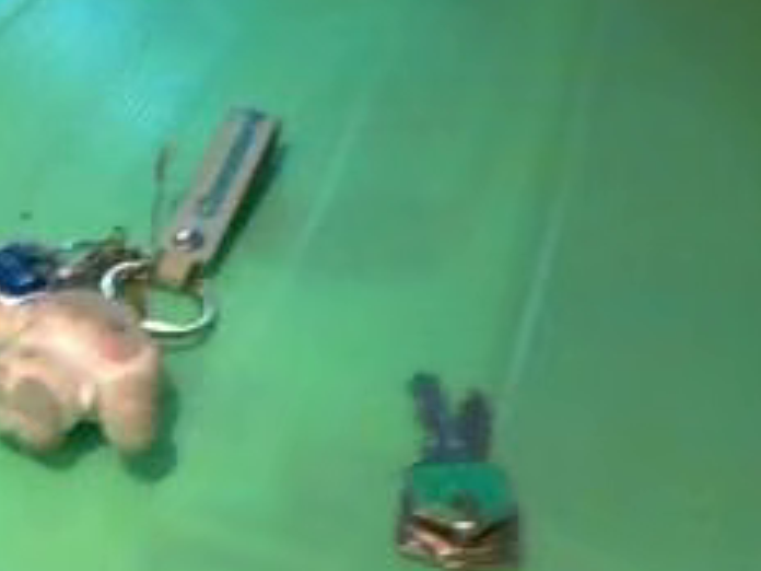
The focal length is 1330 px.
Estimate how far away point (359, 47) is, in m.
0.45
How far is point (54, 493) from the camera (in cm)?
27.7
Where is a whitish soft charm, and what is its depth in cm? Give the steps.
Position in the image: (70, 359)
Edge pixels: (63, 290), (63, 438)
Span in pixels = 438 - 290 = 148 px
Physical span ≈ 3.3 cm
Depth = focal length * physical span / span in pixels = 1330 * 3.3 / 148 = 29.7 cm
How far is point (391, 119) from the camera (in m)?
0.41
